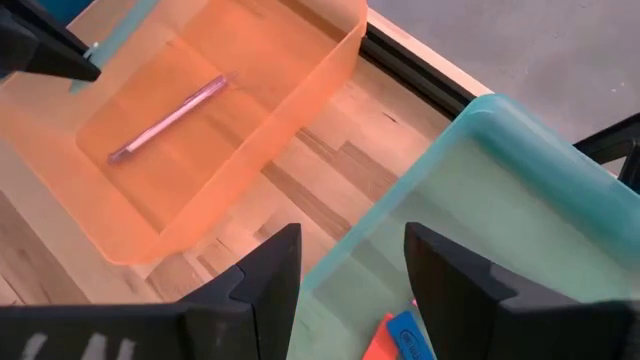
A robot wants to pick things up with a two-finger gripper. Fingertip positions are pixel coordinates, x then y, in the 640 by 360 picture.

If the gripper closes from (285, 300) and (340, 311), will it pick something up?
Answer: No

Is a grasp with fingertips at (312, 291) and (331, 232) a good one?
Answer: No

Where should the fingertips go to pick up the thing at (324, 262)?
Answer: [[310, 250], [335, 274]]

